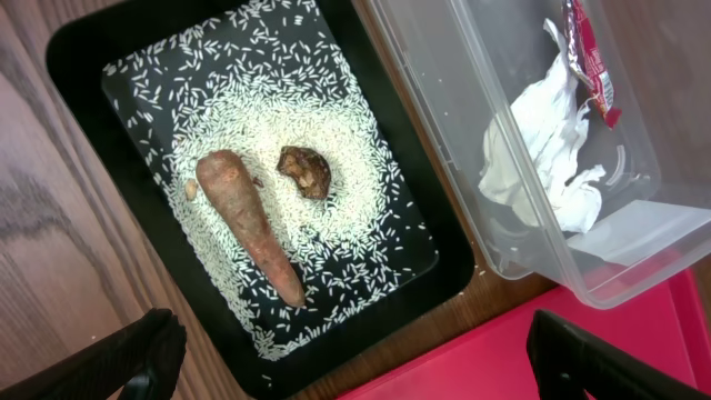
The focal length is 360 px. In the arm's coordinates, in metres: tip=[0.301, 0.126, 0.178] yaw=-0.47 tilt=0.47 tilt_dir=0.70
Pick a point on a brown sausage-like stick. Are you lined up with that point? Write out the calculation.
Brown sausage-like stick: pixel (223, 176)
Going straight down, the gripper lands at: (306, 239)
Error right in the image ≈ -0.055 m
Error up in the image ≈ 0.047 m
Image right, in the arm's axes = (cos(yaw), sin(yaw)) = (cos(-0.47), sin(-0.47)) = (0.892, -0.453)
Image up, in the arm's axes = (-sin(yaw), cos(yaw)) = (0.453, 0.892)
Move = error right × image right + error up × image up = -0.055 × (0.892, -0.453) + 0.047 × (0.453, 0.892) = (-0.028, 0.067) m
Goal = tip + move = (0.301, 0.126) + (-0.028, 0.067) = (0.273, 0.193) m
Distance to move = √((-0.028)² + 0.067²) = 0.073 m
Lined up (within 0.02 m)? 0.073 ≥ 0.02, so no
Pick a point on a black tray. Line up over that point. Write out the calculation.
Black tray: pixel (100, 38)
Going straight down, the gripper lands at: (306, 239)
Error right in the image ≈ -0.133 m
Error up in the image ≈ 0.133 m
Image right, in the arm's axes = (cos(yaw), sin(yaw)) = (cos(-0.47), sin(-0.47)) = (0.892, -0.453)
Image up, in the arm's axes = (-sin(yaw), cos(yaw)) = (0.453, 0.892)
Move = error right × image right + error up × image up = -0.133 × (0.892, -0.453) + 0.133 × (0.453, 0.892) = (-0.058, 0.179) m
Goal = tip + move = (0.301, 0.126) + (-0.058, 0.179) = (0.243, 0.305) m
Distance to move = √((-0.058)² + 0.179²) = 0.188 m
Lined up already (within 0.02 m)? 0.188 ≥ 0.02, so no
